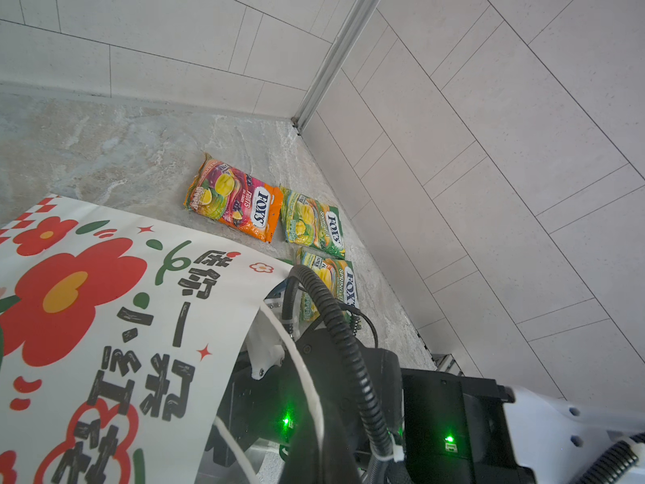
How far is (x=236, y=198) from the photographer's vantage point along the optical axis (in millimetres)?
523

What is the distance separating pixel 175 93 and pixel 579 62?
2.386 feet

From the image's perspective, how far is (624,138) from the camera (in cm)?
42.6

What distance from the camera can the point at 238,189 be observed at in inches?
21.06

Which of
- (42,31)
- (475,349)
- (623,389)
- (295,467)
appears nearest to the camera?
(295,467)

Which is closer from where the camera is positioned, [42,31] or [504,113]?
[42,31]

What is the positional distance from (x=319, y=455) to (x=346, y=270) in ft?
1.71

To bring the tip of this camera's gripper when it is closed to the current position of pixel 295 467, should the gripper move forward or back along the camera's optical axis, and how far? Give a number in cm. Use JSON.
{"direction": "back", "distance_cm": 2.9}

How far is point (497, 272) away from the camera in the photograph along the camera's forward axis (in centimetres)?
56.7

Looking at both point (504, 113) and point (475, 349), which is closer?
point (504, 113)

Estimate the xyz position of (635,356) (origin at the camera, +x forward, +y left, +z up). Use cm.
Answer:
(45.2, -52.3, -17.8)

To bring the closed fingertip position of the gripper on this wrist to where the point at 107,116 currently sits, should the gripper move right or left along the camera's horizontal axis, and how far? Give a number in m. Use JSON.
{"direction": "left", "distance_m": 0.370}

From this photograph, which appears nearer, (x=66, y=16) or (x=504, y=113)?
(x=66, y=16)

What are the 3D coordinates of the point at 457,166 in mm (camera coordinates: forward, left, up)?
(585, -284, 147)

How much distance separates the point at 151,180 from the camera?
0.46 m

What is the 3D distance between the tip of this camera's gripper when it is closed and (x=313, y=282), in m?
0.05

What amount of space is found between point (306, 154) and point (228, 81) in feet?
0.82

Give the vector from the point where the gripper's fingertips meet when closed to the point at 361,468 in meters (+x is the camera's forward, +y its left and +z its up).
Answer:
(0.027, -0.020, -0.041)

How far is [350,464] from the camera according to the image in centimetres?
6.2

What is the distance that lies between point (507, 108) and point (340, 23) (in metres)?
0.42

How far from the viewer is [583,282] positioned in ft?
1.58

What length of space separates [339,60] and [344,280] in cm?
53.7

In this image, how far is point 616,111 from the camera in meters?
0.43

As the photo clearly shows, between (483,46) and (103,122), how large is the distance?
68.4 cm

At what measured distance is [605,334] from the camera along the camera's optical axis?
473mm

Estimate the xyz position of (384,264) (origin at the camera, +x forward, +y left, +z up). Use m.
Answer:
(0.752, -0.170, -0.062)

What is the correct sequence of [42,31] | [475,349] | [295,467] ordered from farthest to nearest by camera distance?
[475,349] > [42,31] > [295,467]
